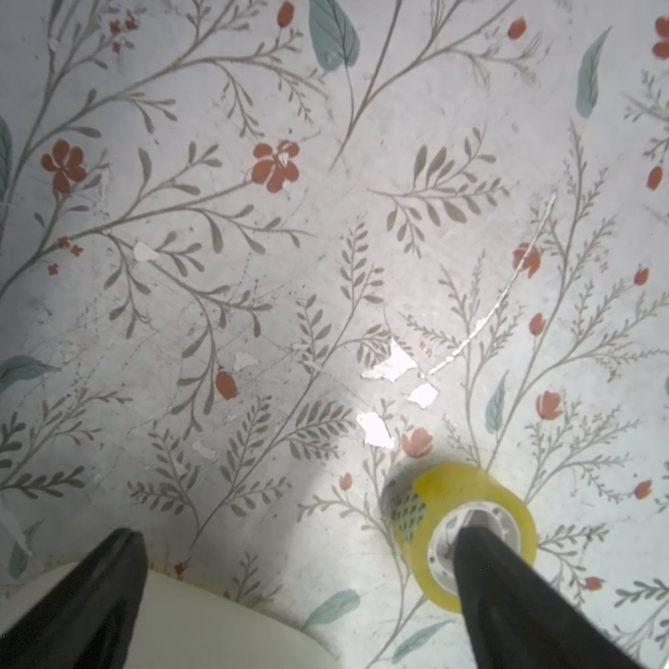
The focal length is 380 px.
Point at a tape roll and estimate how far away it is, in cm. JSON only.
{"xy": [446, 498], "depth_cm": 13.6}
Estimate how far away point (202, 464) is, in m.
0.146
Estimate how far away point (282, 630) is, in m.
0.153
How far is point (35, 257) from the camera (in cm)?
13.6
